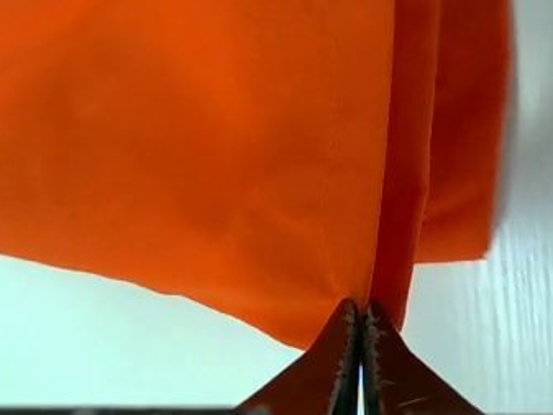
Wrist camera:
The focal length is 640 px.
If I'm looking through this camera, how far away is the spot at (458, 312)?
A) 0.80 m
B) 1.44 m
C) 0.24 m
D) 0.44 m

C

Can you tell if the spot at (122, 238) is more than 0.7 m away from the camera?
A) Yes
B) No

B

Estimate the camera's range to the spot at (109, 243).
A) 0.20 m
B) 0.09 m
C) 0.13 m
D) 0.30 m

D

